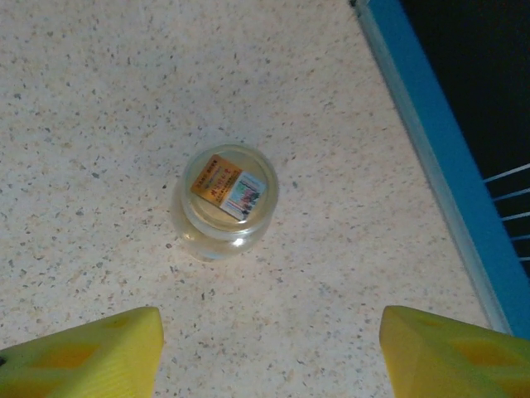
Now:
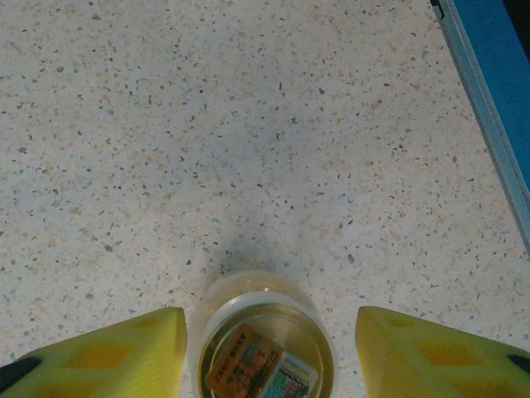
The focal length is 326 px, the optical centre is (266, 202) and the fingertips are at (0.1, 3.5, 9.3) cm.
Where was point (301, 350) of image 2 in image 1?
[253, 171]
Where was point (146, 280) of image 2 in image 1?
[129, 201]
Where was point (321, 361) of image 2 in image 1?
[267, 178]
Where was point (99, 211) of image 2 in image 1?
[87, 146]
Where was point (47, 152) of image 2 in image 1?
[39, 98]
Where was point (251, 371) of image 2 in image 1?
[221, 182]
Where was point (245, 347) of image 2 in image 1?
[217, 167]
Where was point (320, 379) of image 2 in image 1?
[266, 189]
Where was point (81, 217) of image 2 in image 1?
[71, 150]
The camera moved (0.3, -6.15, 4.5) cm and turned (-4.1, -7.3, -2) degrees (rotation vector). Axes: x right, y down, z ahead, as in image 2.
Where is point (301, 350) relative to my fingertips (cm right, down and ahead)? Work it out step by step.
Same point in image 1: (253, 171)
Lens distortion: small
Corrected for the turn = (253, 171) rotated by (4.1, 7.3, 2) degrees = (296, 147)
Parallax in y = 147 − 350 = -203 px
Pixels from centre = 147 − 202 = -55 px
Depth = (focal length × move down − pixels from centre × move ahead) / parallax = (326 × (-6.15) − (-55) × 4.5) / (-203) = (-2004.9 − (-247.5)) / (-203) = -1757.4 / (-203) = 8.7 cm
Right of the camera = (x − centre x) × depth / focal length = (301 − 266) × 8.7 / 326 = 0.9 cm
Down from the camera = (y − centre y) × depth / focal length = (350 − 202) × 8.7 / 326 = 3.9 cm
From the fingertips = (right, down, depth) − fingertips = (0.9, 3.9, 8.7) − (0.1, 3.5, 9.3) = (0.8, 0.4, -0.6) cm
Would the fingertips close on that exact spot? yes
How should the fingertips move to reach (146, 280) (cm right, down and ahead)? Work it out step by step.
Same point in image 1: (129, 201)
Lens distortion: small
Corrected for the turn = (129, 201) rotated by (4.1, 7.3, 2) degrees = (176, 174)
Parallax in y = 174 − 280 = -106 px
Pixels from centre = 174 − 202 = -28 px
Depth = (focal length × move down − pixels from centre × move ahead) / parallax = (326 × (-6.15) − (-28) × 4.5) / (-106) = (-2004.9 − (-126)) / (-106) = -1878.9 / (-106) = 17.7 cm
Right of the camera = (x − centre x) × depth / focal length = (146 − 266) × 17.7 / 326 = -6.5 cm
Down from the camera = (y − centre y) × depth / focal length = (280 − 202) × 17.7 / 326 = 4.2 cm
From the fingertips = (right, down, depth) − fingertips = (-6.5, 4.2, 17.7) − (0.1, 3.5, 9.3) = (-6.6, 0.7, 8.4) cm
Would the fingertips close on that exact spot? no
